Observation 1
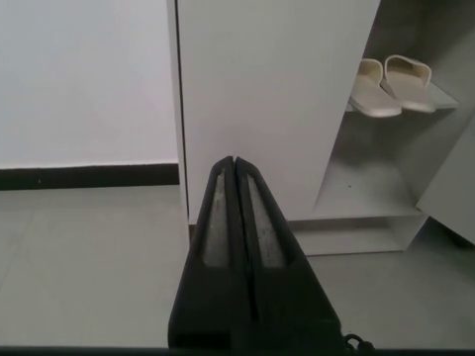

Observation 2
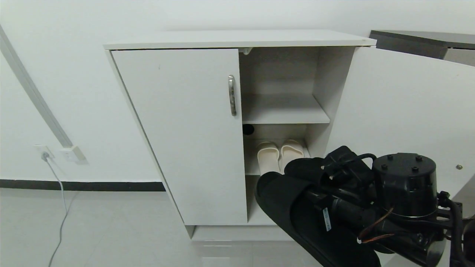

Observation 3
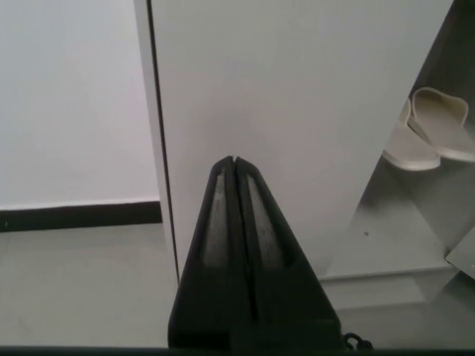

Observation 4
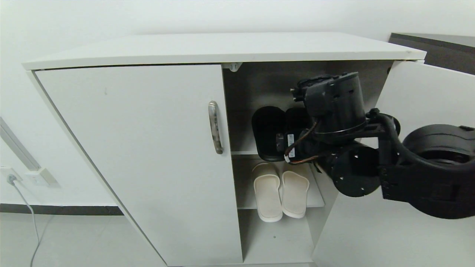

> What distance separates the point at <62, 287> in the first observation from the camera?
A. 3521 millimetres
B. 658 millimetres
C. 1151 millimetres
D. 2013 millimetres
B
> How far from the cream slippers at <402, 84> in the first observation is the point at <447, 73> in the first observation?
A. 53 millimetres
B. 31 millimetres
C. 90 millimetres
C
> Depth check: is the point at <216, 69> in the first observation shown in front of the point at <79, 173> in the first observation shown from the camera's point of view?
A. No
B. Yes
B
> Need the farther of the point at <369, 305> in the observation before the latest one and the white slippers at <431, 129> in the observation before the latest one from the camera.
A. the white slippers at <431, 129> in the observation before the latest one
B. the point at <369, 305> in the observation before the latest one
B
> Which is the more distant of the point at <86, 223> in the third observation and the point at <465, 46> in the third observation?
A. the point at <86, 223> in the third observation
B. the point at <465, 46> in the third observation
A
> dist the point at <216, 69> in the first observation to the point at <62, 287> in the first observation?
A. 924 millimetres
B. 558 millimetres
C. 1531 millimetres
B
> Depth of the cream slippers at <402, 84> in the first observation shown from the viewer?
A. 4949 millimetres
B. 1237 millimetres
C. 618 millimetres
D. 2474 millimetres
C
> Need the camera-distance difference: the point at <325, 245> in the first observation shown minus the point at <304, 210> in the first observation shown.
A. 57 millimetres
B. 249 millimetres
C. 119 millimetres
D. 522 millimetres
C
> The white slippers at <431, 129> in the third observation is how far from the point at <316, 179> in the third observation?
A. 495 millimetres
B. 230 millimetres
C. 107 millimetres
B
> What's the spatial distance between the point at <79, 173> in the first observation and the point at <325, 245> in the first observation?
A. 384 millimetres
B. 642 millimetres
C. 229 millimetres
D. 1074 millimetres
B
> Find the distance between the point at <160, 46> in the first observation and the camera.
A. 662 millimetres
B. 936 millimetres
A
